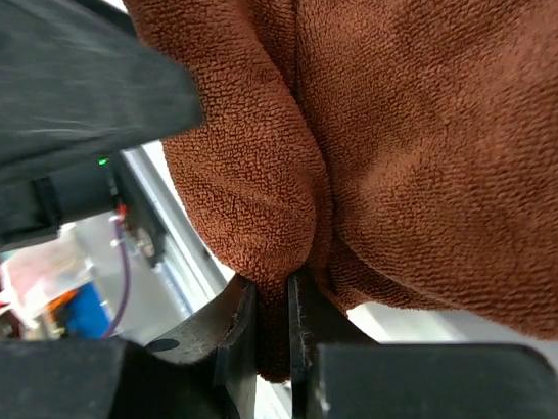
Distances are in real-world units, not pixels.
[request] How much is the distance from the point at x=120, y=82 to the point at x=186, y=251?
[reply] 26.6 cm
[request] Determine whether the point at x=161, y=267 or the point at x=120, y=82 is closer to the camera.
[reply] The point at x=120, y=82
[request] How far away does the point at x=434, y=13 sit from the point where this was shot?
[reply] 9.8 cm
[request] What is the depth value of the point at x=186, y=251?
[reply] 33.1 cm
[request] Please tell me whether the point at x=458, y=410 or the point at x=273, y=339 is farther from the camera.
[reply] The point at x=273, y=339
